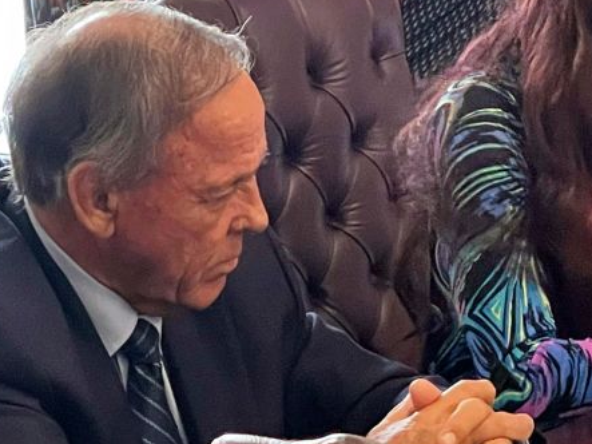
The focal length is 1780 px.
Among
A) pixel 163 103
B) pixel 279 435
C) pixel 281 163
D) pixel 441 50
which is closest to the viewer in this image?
pixel 163 103

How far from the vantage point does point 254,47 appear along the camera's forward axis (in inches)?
81.0

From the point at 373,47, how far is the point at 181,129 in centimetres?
75

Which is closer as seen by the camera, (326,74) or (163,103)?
(163,103)

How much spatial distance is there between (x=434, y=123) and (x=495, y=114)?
7 centimetres

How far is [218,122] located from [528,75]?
614 mm

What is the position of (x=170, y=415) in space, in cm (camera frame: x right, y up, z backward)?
(-11, -17, -158)

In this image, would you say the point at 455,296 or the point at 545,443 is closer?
the point at 545,443

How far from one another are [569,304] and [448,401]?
52cm

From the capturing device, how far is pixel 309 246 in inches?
83.8

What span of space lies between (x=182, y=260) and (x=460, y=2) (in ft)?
6.70

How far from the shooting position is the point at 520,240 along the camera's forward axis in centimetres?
194

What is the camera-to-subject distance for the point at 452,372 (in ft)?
6.53

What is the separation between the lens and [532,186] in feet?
6.55

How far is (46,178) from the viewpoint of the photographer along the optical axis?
4.93 ft

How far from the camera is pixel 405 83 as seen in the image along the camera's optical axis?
2.24 m

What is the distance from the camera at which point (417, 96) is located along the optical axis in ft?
8.16

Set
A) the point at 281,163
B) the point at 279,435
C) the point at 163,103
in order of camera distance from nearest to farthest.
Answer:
the point at 163,103
the point at 279,435
the point at 281,163

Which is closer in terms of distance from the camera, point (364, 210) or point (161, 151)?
point (161, 151)

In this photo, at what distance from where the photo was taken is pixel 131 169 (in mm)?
1482

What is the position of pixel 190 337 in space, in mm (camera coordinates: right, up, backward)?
(-96, -105, -1633)

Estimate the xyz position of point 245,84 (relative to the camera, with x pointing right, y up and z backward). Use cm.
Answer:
(-4, 12, -154)

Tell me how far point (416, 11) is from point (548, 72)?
1.48 m
